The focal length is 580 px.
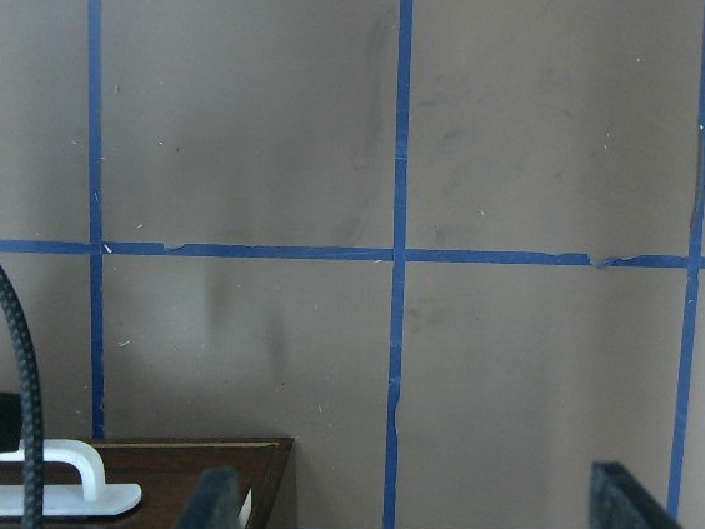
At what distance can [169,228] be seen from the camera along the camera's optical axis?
0.468 metres

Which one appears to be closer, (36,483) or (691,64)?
(36,483)

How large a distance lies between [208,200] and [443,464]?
0.949ft

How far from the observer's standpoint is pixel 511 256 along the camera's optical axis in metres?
0.463

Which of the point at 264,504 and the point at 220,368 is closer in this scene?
the point at 264,504

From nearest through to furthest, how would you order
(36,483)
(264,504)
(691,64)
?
1. (36,483)
2. (264,504)
3. (691,64)

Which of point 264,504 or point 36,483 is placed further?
point 264,504

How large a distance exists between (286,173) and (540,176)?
0.201 metres

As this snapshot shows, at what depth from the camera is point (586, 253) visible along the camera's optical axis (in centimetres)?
46.2

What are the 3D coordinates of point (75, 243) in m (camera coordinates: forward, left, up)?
(0.471, 0.222, 0.017)

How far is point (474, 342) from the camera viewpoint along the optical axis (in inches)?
18.52

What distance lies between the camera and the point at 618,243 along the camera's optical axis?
1.510 feet

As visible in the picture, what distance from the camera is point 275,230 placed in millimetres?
466

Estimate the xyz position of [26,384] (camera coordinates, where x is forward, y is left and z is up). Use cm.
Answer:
(28.5, 15.9, -5.9)

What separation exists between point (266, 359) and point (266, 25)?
0.264m

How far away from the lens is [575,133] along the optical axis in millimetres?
453

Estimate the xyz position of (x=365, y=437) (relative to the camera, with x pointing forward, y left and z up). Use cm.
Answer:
(48.0, -1.1, -14.3)

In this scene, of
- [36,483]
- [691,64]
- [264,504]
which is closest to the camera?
[36,483]

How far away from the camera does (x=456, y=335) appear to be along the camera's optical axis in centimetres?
47.0

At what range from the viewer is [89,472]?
35.7 cm

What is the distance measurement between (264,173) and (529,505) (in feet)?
1.152

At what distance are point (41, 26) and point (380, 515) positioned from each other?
0.477 m

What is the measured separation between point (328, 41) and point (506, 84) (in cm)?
14.3
